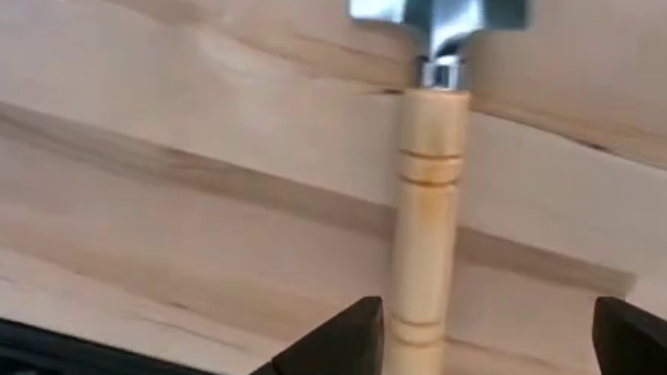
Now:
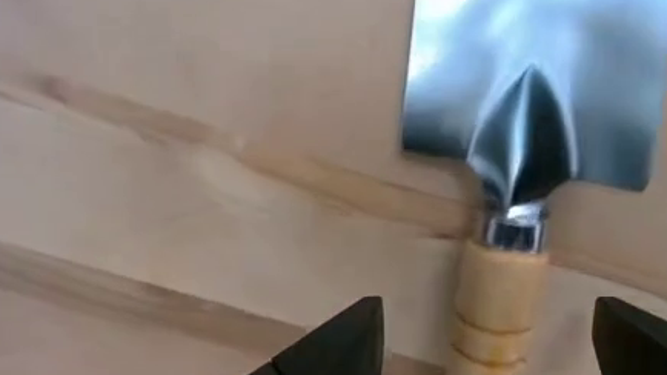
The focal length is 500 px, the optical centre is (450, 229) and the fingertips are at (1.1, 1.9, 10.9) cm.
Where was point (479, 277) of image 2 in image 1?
[416, 114]
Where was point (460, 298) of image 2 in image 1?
[403, 138]
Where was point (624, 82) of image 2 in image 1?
out of view
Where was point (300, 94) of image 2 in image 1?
out of view
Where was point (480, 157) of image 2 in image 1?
[410, 19]
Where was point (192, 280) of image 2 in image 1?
[201, 143]
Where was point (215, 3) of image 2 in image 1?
out of view
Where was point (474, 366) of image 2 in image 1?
[412, 187]
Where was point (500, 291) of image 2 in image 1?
[432, 123]
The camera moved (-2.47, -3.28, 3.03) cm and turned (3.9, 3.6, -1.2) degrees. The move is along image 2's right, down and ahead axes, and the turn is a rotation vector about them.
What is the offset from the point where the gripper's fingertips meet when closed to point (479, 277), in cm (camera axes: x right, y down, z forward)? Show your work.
Match in image 1: (416, 114)
Lens distortion: small
Without the rotation = (416, 114) rotated by (-3.9, -3.6, 1.2) degrees = (387, 148)
Parallax in y = 148 - 277 = -129 px
Pixels from centre = 148 - 229 = -81 px
Depth = (focal length * move down - pixels from centre * move ahead) / parallax = (500 * (-3.28) - (-81) * 3.03) / (-129) = (-1640 - (-245.43)) / (-129) = -1394.57 / (-129) = 10.8 cm
Right of the camera = (x - centre x) * depth / focal length = (479 - 450) * 10.8 / 500 = 0.6 cm
Down from the camera = (y - centre y) * depth / focal length = (277 - 229) * 10.8 / 500 = 1.0 cm
Offset = (right, down, depth) - fingertips = (0.6, 1.0, 10.8) - (1.1, 1.9, 10.9) = (-0.5, -0.9, -0.1) cm
Between the fingers? yes
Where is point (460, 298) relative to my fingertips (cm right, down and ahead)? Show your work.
Match in image 1: (403, 138)
Lens distortion: small
Without the rotation = (403, 138) rotated by (-3.9, -3.6, 1.2) degrees = (373, 171)
Parallax in y = 171 - 298 = -127 px
Pixels from centre = 171 - 229 = -58 px
Depth = (focal length * move down - pixels from centre * move ahead) / parallax = (500 * (-3.28) - (-58) * 3.03) / (-127) = (-1640 - (-175.74)) / (-127) = -1464.26 / (-127) = 11.5 cm
Right of the camera = (x - centre x) * depth / focal length = (460 - 450) * 11.5 / 500 = 0.2 cm
Down from the camera = (y - centre y) * depth / focal length = (298 - 229) * 11.5 / 500 = 1.6 cm
Offset = (right, down, depth) - fingertips = (0.2, 1.6, 11.5) - (1.1, 1.9, 10.9) = (-0.9, -0.3, 0.6) cm
Between the fingers? maybe
